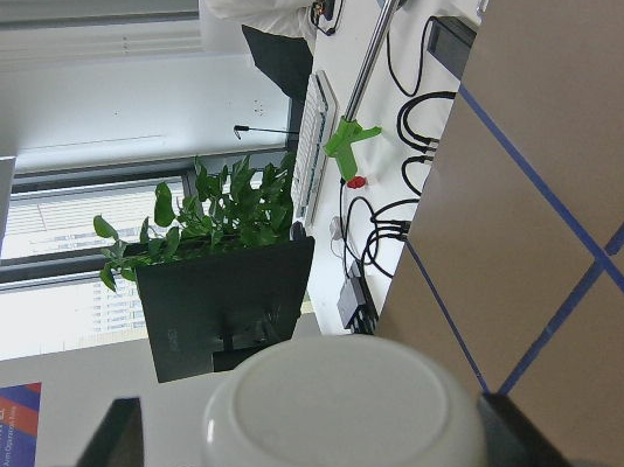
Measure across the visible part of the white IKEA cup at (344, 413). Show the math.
Actual span ≈ 5.7 cm
Edges: (206, 413), (477, 413)
Span in the image = 477 - 206 = 271 px
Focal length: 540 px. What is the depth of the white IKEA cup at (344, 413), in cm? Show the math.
Depth = focal length * actual span / span in the image = 540 * 5.7 / 271 = 11.4 cm
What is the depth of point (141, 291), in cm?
94.4
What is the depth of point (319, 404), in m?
0.114
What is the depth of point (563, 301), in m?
0.454
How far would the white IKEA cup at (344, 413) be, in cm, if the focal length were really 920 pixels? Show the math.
Depth = focal length * actual span / span in the image = 920 * 5.7 / 271 = 19.4 cm
